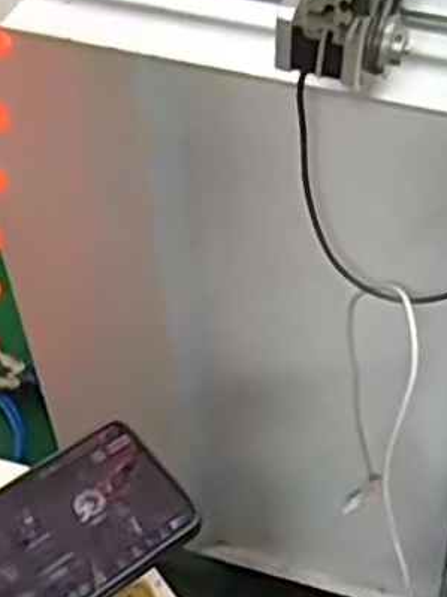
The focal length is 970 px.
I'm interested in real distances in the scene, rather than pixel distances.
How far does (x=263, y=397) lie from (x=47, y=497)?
48.3 centimetres

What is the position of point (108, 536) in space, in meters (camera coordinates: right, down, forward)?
(-0.052, 0.110, 0.467)

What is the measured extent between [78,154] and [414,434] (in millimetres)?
436

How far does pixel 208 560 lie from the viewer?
116.9 centimetres

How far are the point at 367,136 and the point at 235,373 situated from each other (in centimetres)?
35.6

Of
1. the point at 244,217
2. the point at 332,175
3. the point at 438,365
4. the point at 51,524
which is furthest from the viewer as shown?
the point at 438,365

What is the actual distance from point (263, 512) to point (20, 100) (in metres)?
0.51

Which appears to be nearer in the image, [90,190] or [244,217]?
[244,217]

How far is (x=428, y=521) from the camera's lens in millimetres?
966

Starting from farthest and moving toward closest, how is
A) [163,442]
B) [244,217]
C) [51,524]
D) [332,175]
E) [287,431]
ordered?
[163,442], [287,431], [244,217], [332,175], [51,524]

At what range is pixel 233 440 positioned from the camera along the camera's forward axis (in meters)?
1.03

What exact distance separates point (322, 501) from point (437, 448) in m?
0.16

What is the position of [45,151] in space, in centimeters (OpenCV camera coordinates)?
(-17.9, -14.9, 99.6)

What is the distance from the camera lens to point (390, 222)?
69.0cm

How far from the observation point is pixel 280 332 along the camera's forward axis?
0.86 metres

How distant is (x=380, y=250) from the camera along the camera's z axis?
0.71 meters

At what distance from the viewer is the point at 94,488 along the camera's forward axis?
483 millimetres

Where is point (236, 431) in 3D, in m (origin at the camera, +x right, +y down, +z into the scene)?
(0.015, 0.136, 1.014)

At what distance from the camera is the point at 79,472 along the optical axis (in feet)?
1.61

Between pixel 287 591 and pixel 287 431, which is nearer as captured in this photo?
pixel 287 431

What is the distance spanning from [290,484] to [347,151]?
1.554ft

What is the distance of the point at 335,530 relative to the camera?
1.05 metres

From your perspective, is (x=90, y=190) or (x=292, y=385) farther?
(x=90, y=190)
